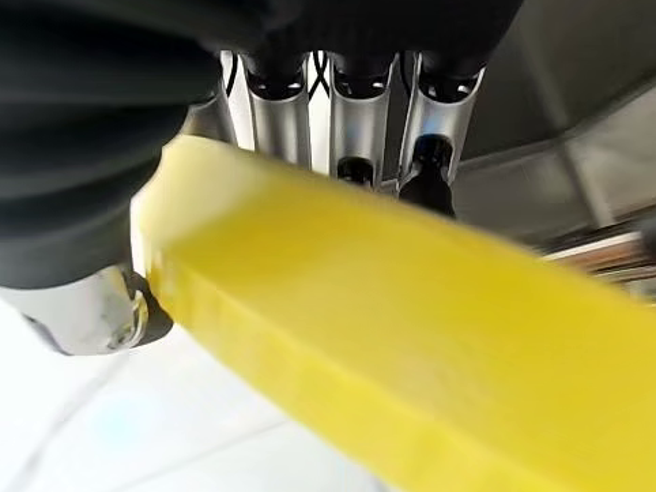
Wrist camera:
> depth from camera for the spot at pixel <136, 300>
I need it in inches.
3.3 inches.
> Work out how far the spot at pixel <286, 462> is from the camera's viewpoint. I need it in inches.
16.1 inches.
> Give an estimate of the distance between the spot at pixel <131, 198> and the spot at pixel <121, 271>. I need it in inches.
0.7 inches.
